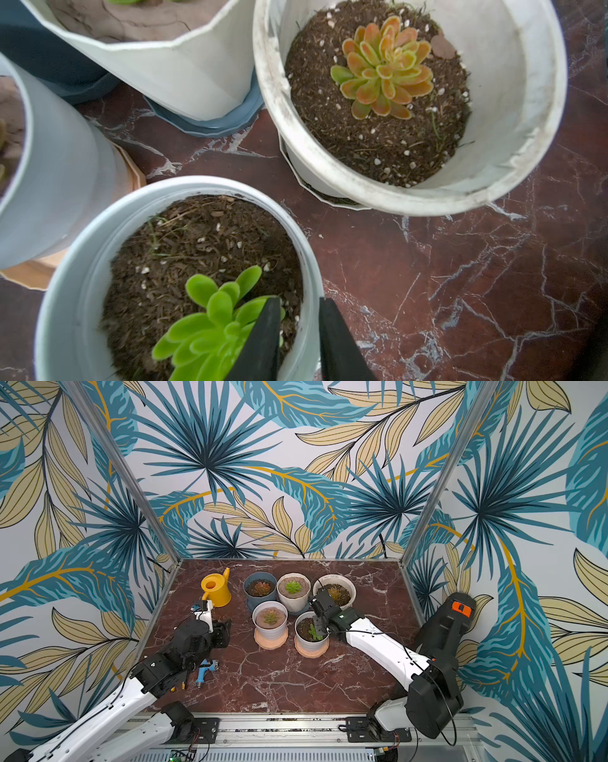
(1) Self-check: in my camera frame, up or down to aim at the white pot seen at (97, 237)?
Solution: up
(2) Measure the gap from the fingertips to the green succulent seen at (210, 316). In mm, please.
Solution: 48 millimeters
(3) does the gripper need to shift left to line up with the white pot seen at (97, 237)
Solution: yes
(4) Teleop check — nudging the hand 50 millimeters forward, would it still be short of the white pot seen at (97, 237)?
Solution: no
